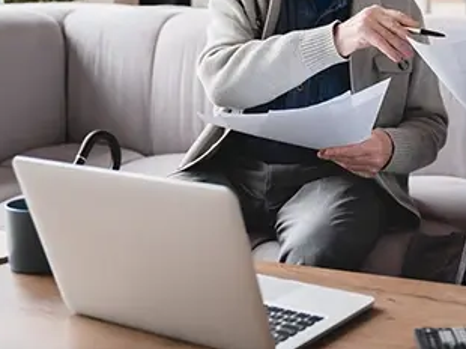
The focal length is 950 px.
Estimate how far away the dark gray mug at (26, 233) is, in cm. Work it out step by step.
Edge pixels: (9, 200), (34, 275)
Actual span ≈ 9.3 cm
Apparent span = sqrt((34 - 9)^2 + (275 - 200)^2) = 79 px
Depth = focal length * actual span / apparent span = 950 * 9.3 / 79 = 111.8 cm
